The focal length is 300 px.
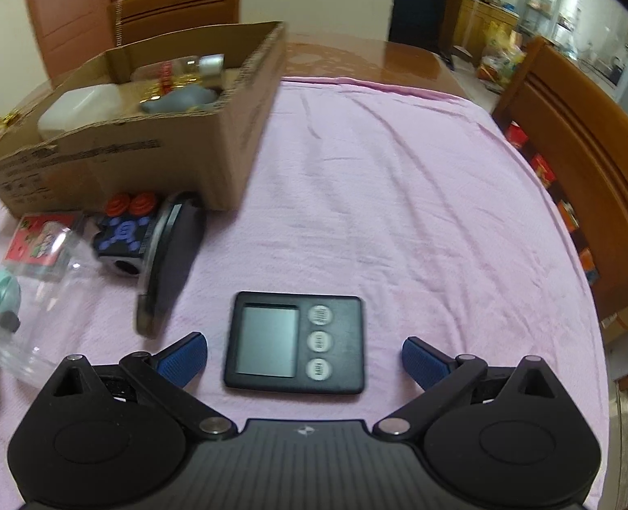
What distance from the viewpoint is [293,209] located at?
199 mm

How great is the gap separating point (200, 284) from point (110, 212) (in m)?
0.08

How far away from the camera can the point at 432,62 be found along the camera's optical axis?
417 millimetres

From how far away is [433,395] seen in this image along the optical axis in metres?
0.07

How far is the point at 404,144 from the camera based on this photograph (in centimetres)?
24.5

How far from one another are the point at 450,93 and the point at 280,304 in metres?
0.37

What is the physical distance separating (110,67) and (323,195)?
1.202ft

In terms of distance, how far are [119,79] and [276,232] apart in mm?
359

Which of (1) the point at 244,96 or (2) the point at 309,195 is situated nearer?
(1) the point at 244,96

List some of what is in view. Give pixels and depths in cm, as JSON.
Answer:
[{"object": "dark oval case", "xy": [170, 269], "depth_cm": 14.7}, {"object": "black digital timer", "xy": [294, 343], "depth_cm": 14.2}]

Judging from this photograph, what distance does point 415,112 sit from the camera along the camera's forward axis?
0.28 metres

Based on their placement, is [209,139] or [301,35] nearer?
[209,139]

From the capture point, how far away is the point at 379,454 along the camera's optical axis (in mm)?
47

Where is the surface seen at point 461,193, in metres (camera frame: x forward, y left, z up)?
(0.215, -0.115, 0.049)

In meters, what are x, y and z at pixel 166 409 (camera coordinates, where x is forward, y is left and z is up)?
(0.059, 0.035, -0.036)

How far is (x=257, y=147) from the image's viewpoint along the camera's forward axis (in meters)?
0.24

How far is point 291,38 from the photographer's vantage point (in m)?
0.44

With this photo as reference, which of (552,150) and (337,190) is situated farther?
(552,150)
